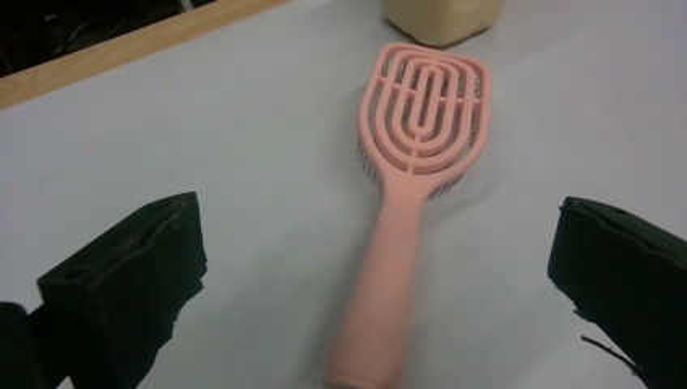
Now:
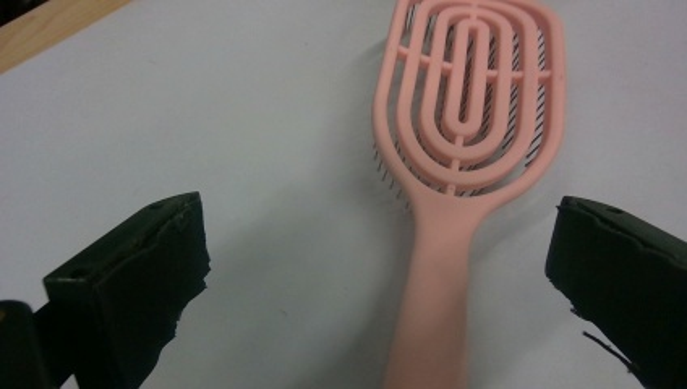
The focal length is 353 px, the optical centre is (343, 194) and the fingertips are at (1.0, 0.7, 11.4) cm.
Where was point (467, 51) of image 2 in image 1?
[426, 85]
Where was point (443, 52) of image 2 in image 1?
[409, 83]
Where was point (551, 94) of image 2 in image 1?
[481, 112]
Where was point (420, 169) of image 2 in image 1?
[389, 154]
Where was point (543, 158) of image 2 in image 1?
[474, 151]
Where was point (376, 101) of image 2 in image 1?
[360, 111]
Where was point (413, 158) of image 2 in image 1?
[385, 147]
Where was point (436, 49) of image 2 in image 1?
[405, 81]
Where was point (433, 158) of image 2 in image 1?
[399, 148]
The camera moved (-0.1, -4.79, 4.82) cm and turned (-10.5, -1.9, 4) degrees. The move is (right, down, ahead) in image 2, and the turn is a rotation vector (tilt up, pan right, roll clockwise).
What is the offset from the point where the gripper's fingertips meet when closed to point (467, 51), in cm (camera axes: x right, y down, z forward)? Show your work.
Same point in image 1: (426, 85)
Lens distortion: small
Corrected for the turn = (426, 85) rotated by (10.5, 1.9, -4) degrees = (435, 1)
Shift in y = 1 − 51 = -50 px
Pixels from centre = 1 − 194 = -193 px
Depth = (focal length × move down − pixels from centre × move ahead) ÷ shift = (353 × (-4.79) − (-193) × 4.82) ÷ (-50) = (-1690.87 − (-930.26)) ÷ (-50) = -760.61 ÷ (-50) = 15.2 cm
Right of the camera = (x − centre x) × depth ÷ focal length = (467 − 343) × 15.2 ÷ 353 = 5.3 cm
Down from the camera = (y − centre y) × depth ÷ focal length = (51 − 194) × 15.2 ÷ 353 = -6.2 cm
From the fingertips = (right, down, depth) − fingertips = (5.3, -6.2, 15.2) − (1.0, 0.7, 11.4) = (4.3, -6.9, 3.8) cm
If I closed now, would that point be between the fingertips? no
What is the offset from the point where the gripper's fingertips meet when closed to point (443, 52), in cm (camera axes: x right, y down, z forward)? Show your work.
Same point in image 1: (409, 83)
Lens distortion: small
Corrected for the turn = (409, 83) rotated by (10.5, 1.9, -4) degrees = (416, 0)
Shift in y = 0 − 52 = -52 px
Pixels from centre = 0 − 194 = -194 px
Depth = (focal length × move down − pixels from centre × move ahead) ÷ shift = (353 × (-4.79) − (-194) × 4.82) ÷ (-52) = (-1690.87 − (-935.08)) ÷ (-52) = -755.79 ÷ (-52) = 14.5 cm
Right of the camera = (x − centre x) × depth ÷ focal length = (443 − 343) × 14.5 ÷ 353 = 4.1 cm
Down from the camera = (y − centre y) × depth ÷ focal length = (52 − 194) × 14.5 ÷ 353 = -5.8 cm
From the fingertips = (right, down, depth) − fingertips = (4.1, -5.8, 14.5) − (1.0, 0.7, 11.4) = (3.1, -6.5, 3.1) cm
If I closed now, would that point be between the fingertips? no
